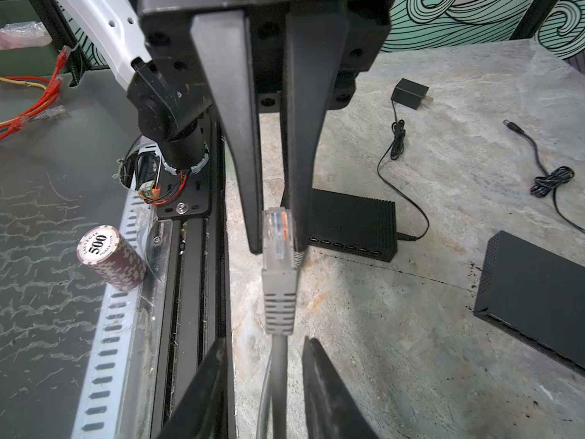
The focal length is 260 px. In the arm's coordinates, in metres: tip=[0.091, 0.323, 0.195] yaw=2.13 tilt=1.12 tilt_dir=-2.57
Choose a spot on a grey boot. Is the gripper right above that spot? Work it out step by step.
Grey boot: at (280, 296)
Spot straight below the gripper: (264, 389)
Offset right in the picture: about 0.006 m
Offset up in the picture: about 0.016 m
Picture right, in the arm's axes = (cos(yaw), sin(yaw)) = (cos(2.13), sin(2.13)) = (-0.531, 0.848)
Picture up, in the arm's axes = (-sin(yaw), cos(yaw)) = (-0.848, -0.531)
Move = offset right * picture right + offset up * picture up = 0.006 * (-0.531, 0.848) + 0.016 * (-0.848, -0.531) = (-0.017, -0.003) m
New position = tip + move = (0.091, 0.323) + (-0.017, -0.003) = (0.074, 0.320) m
Distance to move = sqrt((-0.017)^2 + (-0.003)^2) = 0.017 m
Lined up (within 0.02 m)? 0.017 < 0.02, so yes
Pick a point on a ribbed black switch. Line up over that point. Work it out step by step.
Ribbed black switch: at (351, 222)
Spot straight below the gripper: (264, 389)
Offset right in the picture: about 0.105 m
Offset up in the picture: about 0.154 m
Picture right, in the arm's axes = (cos(yaw), sin(yaw)) = (cos(2.13), sin(2.13)) = (-0.531, 0.848)
Picture up, in the arm's axes = (-sin(yaw), cos(yaw)) = (-0.848, -0.531)
Move = offset right * picture right + offset up * picture up = 0.105 * (-0.531, 0.848) + 0.154 * (-0.848, -0.531) = (-0.186, 0.007) m
New position = tip + move = (0.091, 0.323) + (-0.186, 0.007) = (-0.095, 0.330) m
Distance to move = sqrt((-0.186)^2 + 0.007^2) = 0.186 m
Lined up to begin with (within 0.02 m)? 0.186 >= 0.02, so no
